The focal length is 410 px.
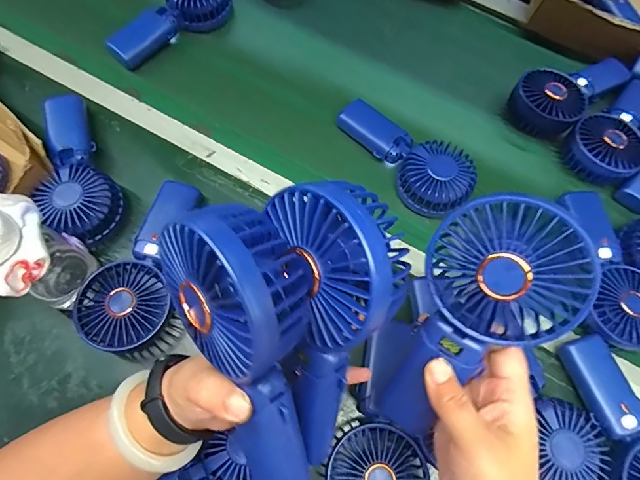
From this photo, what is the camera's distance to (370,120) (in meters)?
0.509

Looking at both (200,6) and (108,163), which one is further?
(200,6)

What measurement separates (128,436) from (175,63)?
462 millimetres

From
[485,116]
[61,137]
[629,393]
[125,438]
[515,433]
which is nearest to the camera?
[515,433]

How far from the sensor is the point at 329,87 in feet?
1.892

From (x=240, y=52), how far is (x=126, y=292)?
365 millimetres

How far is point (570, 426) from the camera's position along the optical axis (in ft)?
1.196

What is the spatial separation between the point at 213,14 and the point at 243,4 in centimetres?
6.3

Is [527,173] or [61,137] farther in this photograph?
[527,173]

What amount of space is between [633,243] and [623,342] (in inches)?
4.55

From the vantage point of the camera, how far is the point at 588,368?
403 millimetres

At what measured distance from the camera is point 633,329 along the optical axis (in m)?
0.416

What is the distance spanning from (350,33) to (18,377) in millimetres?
590

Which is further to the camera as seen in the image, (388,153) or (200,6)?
(200,6)

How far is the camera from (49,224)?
0.395 m

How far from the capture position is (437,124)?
56.7cm

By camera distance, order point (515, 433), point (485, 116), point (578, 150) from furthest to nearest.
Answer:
point (485, 116) → point (578, 150) → point (515, 433)

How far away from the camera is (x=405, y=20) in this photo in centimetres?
58.8

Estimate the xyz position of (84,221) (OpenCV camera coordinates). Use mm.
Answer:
(-239, -19, 410)

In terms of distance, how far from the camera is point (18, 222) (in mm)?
317

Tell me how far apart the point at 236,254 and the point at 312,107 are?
0.429 meters

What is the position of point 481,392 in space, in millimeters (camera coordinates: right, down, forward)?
(106, 100, 269)

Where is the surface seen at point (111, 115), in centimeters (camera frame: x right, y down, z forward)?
(-25.1, -15.0, 48.7)
